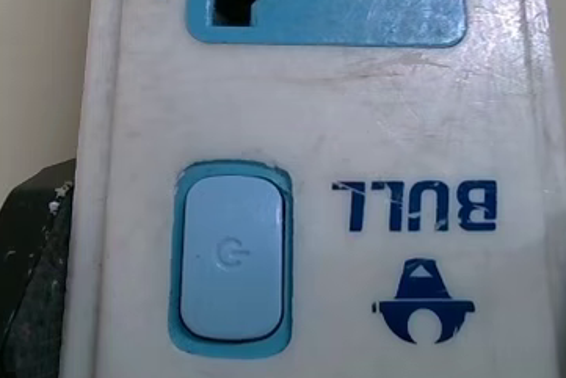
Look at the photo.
Across the image, toward the pale blue switch, which way does the power strip need to go? Left or right?
left
Considering the gripper fingers open to 2.2 cm, is the pale blue switch narrow enough to fit between them?
yes
